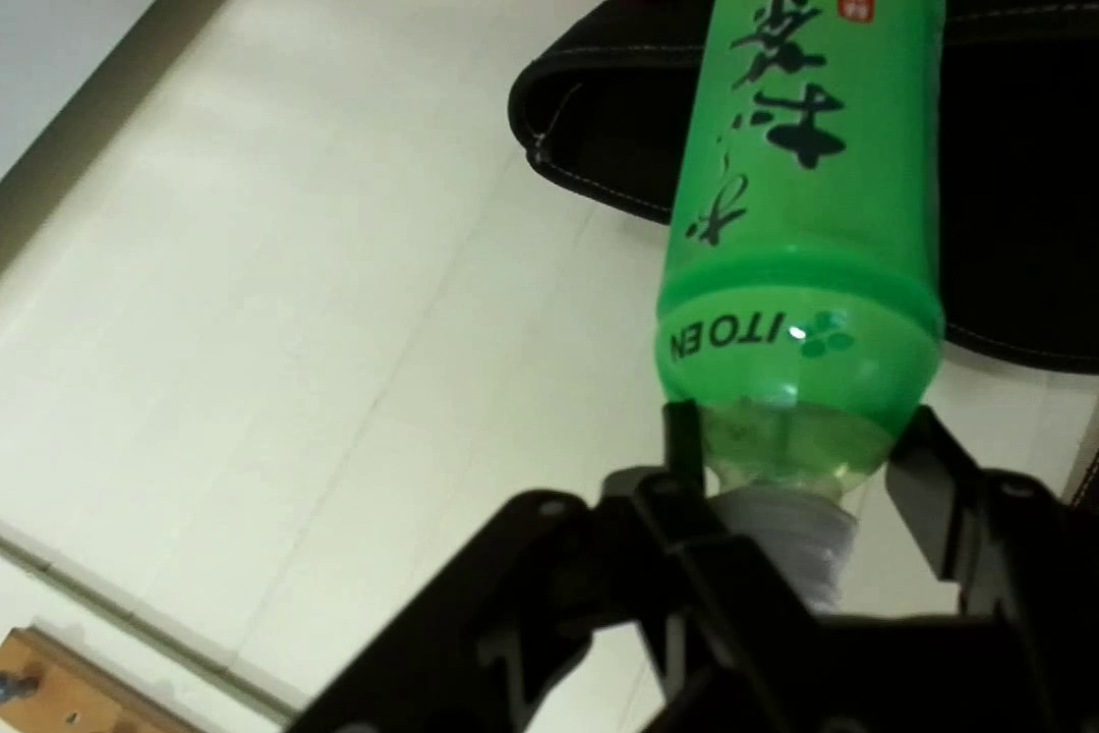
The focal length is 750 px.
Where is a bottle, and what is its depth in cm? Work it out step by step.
Position in the image: (798, 308)
Edges: (658, 304), (939, 305)
Size in the image = √((939 − 658)² + (305 − 304)²) = 281 px
Real size ≈ 6.1 cm
Depth = focal length × real size / size in the image = 750 × 6.1 / 281 = 16.3 cm
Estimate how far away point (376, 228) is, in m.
0.590
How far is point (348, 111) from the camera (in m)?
0.649
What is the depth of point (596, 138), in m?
0.437
